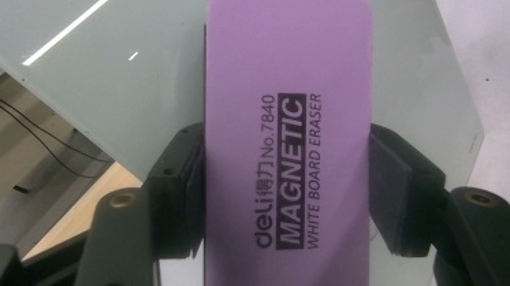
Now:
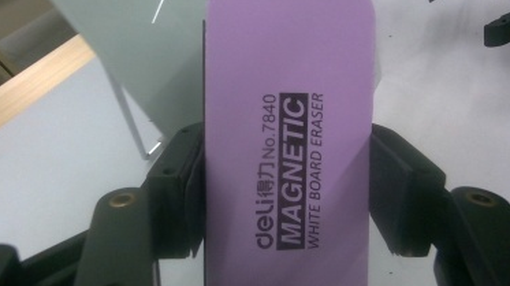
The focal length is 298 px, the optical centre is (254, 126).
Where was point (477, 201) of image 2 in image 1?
on the gripper
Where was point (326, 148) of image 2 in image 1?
moved
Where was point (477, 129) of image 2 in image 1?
out of view
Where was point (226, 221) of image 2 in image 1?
moved
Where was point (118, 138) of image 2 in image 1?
hidden
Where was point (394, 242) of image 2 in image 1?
on the gripper
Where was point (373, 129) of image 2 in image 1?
on the gripper
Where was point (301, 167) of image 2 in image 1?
moved
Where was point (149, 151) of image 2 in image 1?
hidden
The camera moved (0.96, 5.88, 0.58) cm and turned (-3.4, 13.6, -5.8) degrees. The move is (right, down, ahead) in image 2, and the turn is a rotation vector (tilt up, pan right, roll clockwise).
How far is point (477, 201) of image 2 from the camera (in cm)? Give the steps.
In image 1: it moves with the camera, so can't triangulate
Depth ≈ 6.2 cm
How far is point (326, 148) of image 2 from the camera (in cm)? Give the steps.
In image 1: it moved, so can't triangulate
Depth ≈ 7.9 cm
